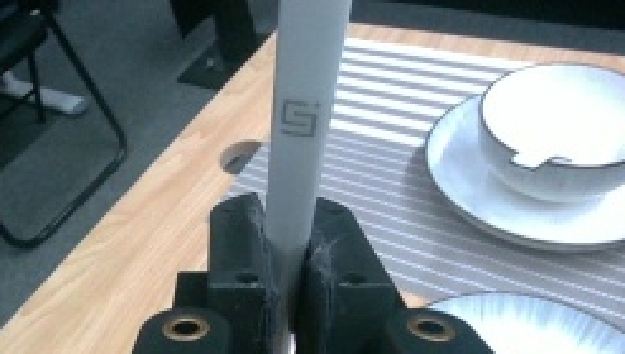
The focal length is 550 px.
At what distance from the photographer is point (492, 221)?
43.6cm

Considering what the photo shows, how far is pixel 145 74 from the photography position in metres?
1.78

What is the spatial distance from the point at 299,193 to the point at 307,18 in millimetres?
26

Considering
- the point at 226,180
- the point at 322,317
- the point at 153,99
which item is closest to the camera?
the point at 322,317

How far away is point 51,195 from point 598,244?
4.447 ft

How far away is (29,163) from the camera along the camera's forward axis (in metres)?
1.52

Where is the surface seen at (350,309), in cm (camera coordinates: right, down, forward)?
(0.5, 1.9, 7.8)

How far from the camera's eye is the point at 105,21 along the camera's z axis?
81.86 inches

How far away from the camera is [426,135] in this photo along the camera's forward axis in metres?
0.53

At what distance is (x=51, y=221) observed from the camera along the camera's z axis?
52.04 inches

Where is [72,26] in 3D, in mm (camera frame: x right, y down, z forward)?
(-943, -594, 2093)

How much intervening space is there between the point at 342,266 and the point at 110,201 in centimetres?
140.1

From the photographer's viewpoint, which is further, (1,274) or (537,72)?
(1,274)

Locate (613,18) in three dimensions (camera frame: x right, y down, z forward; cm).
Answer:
(70.8, -37.3, 147.9)

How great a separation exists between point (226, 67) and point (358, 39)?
1139mm

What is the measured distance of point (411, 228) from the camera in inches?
17.76

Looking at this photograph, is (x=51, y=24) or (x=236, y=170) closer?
(x=236, y=170)

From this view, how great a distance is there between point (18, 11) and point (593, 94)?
1231mm

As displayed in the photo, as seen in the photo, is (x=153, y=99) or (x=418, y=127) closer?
(x=418, y=127)

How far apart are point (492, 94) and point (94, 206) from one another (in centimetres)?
116.6

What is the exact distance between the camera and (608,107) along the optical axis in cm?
44.9

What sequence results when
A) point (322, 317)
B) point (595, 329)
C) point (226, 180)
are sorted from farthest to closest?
point (226, 180), point (595, 329), point (322, 317)

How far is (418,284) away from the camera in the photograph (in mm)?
413
